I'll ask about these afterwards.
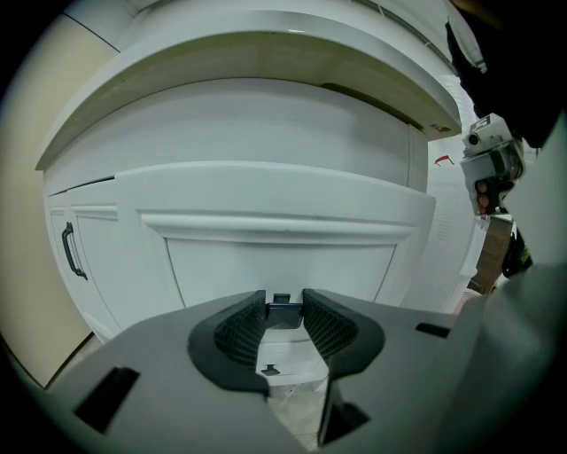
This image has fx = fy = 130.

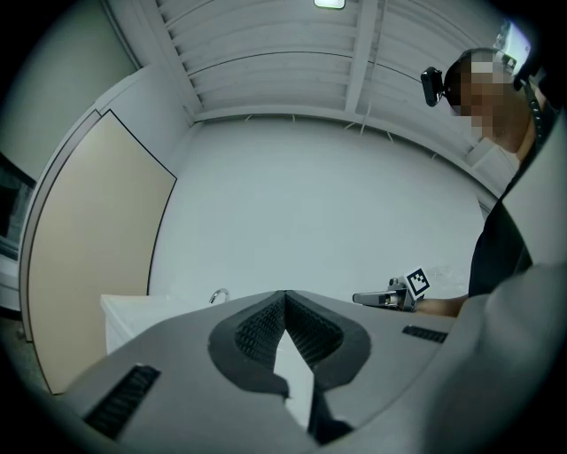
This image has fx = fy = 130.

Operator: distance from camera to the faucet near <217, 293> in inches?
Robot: 23.0 inches
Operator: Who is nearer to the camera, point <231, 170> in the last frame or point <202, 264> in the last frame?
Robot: point <202, 264> in the last frame
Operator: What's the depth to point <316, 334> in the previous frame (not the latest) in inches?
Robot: 3.1 inches
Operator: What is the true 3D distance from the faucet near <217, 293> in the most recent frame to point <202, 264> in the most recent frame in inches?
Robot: 12.7 inches
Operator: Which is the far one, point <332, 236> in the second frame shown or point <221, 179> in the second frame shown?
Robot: point <221, 179> in the second frame shown
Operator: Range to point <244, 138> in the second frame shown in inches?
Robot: 48.0 inches
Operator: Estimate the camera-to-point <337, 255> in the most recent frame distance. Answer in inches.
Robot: 30.3 inches
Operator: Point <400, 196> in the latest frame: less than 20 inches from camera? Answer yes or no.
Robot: no
